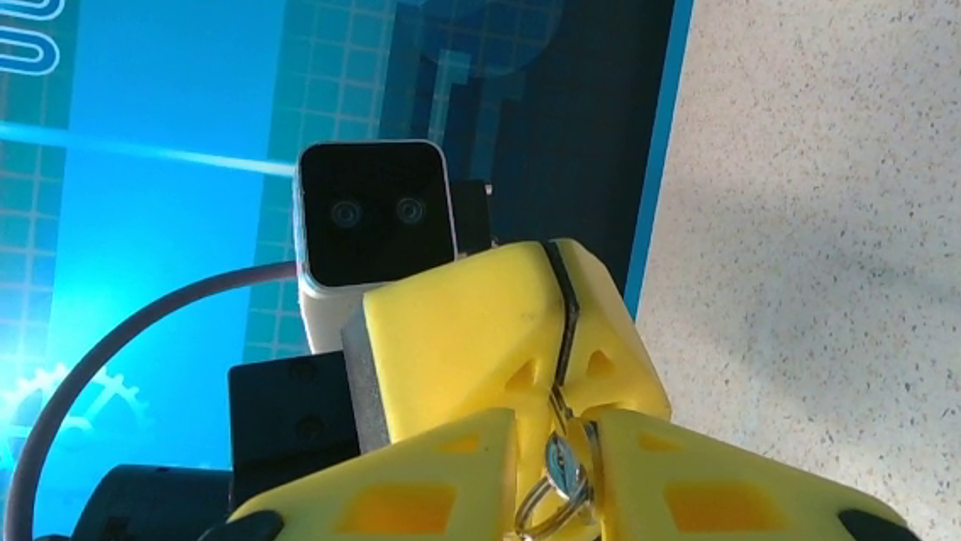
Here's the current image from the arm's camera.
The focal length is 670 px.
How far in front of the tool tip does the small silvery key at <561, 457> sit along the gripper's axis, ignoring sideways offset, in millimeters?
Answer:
8 mm.
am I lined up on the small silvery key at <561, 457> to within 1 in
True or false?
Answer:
True.
